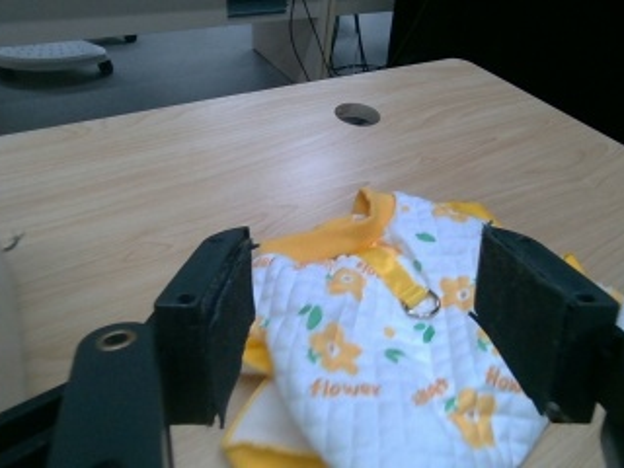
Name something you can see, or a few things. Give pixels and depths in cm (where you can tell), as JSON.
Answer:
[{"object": "garment", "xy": [377, 351], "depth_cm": 21.3}, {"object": "small metal ring", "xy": [420, 305]}]

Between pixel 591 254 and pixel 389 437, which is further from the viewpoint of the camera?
pixel 591 254

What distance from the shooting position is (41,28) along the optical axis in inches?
43.18

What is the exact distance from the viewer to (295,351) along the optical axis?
0.664ft

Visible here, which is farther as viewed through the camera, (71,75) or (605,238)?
(71,75)

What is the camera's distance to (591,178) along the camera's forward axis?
0.41 metres

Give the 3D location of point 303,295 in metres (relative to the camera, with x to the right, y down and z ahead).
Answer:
(-0.005, 0.033, 0.226)

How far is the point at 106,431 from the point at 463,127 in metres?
0.47

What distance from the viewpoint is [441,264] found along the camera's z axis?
268 mm

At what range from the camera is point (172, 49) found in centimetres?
183.6

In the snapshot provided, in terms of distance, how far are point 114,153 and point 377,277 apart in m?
0.25

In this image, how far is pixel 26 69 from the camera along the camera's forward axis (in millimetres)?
1481

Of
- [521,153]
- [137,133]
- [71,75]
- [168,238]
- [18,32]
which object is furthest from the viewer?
[71,75]

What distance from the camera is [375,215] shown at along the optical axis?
0.29 m

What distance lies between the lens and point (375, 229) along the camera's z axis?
0.28 meters

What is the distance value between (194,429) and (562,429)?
19.3cm

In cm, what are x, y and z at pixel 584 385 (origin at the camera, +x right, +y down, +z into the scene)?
(4.7, 2.6, 7.1)

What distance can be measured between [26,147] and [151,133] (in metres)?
0.10
